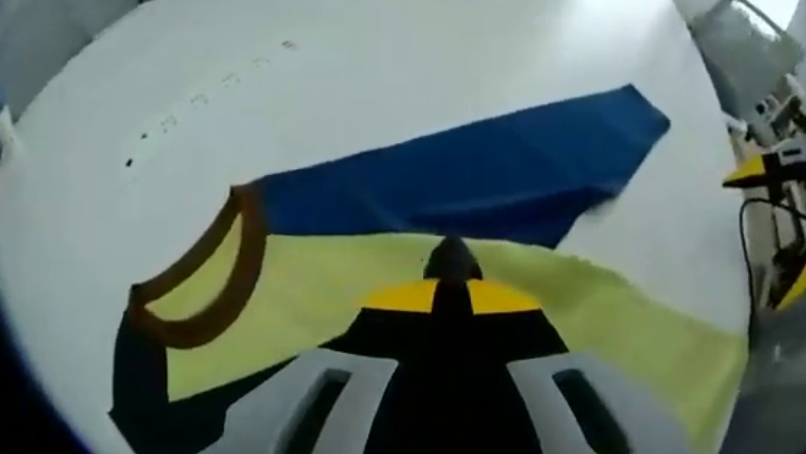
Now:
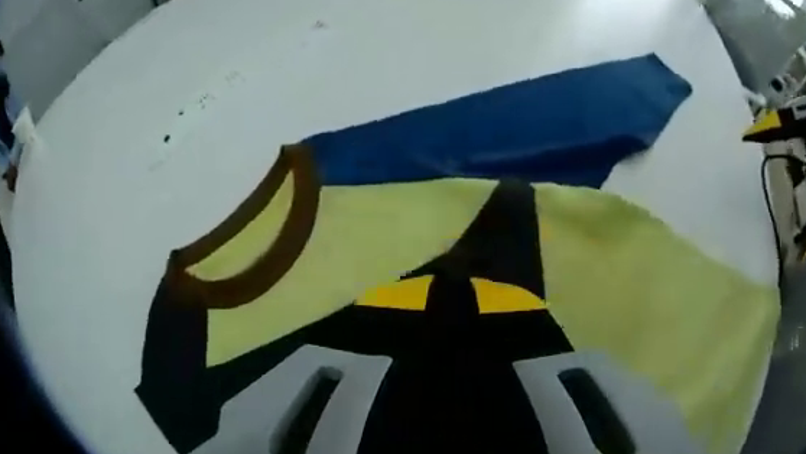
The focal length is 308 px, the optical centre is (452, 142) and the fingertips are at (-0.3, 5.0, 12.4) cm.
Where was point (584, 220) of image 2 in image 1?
[537, 281]
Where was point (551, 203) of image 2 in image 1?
[500, 261]
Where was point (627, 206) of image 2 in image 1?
[583, 266]
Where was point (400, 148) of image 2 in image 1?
[352, 194]
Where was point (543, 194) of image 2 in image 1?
[492, 252]
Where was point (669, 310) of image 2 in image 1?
[635, 362]
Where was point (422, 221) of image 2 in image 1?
[368, 275]
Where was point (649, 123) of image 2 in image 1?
[621, 165]
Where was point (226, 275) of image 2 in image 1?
[180, 317]
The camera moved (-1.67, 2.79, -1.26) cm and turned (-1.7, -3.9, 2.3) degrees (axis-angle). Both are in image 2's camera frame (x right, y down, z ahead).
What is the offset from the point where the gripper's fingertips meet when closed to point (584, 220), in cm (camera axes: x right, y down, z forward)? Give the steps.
In image 1: (537, 281)
Lens distortion: too large to triangulate
Depth ≈ 18.2 cm
Right of the camera ≈ 8.6 cm
Down from the camera ≈ 5.0 cm
Offset = (right, down, depth) - fingertips = (8.6, 5.0, 18.2) - (-0.3, 5.0, 12.4) = (8.9, 0.0, 5.8) cm
Is that point where the fingertips would close? no
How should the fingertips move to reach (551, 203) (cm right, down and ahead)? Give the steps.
In image 1: (500, 261)
Lens distortion: too large to triangulate
Depth ≈ 18.8 cm
Right of the camera ≈ 6.3 cm
Down from the camera ≈ 3.9 cm
Offset = (right, down, depth) - fingertips = (6.3, 3.9, 18.8) - (-0.3, 5.0, 12.4) = (6.6, -1.1, 6.4) cm
Is that point where the fingertips would close? no
